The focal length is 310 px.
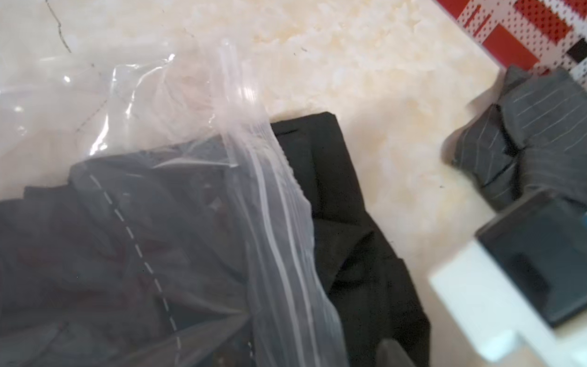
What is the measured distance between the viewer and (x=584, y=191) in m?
0.251

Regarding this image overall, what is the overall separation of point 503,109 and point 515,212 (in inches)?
9.03

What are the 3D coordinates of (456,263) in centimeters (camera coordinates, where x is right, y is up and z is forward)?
(5.1, -2.4, 9.8)

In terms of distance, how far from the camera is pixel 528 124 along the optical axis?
27.8cm

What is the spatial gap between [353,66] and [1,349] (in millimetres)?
300

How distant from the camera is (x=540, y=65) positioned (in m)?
0.377

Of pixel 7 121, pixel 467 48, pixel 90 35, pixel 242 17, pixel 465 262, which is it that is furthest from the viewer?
pixel 467 48

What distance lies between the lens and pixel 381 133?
272 millimetres

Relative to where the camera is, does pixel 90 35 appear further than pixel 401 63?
No

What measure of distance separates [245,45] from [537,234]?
26.1 cm

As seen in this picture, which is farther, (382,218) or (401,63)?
(401,63)

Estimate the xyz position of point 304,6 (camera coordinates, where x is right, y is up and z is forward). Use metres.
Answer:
(0.012, 0.169, 0.320)

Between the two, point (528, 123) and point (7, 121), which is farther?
point (528, 123)

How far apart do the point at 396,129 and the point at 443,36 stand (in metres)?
0.146

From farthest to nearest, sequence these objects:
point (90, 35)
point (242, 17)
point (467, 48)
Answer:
point (467, 48) > point (242, 17) > point (90, 35)

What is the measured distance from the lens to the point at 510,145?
0.272 meters

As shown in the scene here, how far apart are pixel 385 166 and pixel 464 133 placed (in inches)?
3.33

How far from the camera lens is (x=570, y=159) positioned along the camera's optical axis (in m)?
0.261

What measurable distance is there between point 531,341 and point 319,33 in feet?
0.947

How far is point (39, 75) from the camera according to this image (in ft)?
0.772

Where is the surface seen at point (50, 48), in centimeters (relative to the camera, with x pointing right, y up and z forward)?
(-18.4, 9.6, 24.6)

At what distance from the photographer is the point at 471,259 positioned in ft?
0.313

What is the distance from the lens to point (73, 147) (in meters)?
0.218
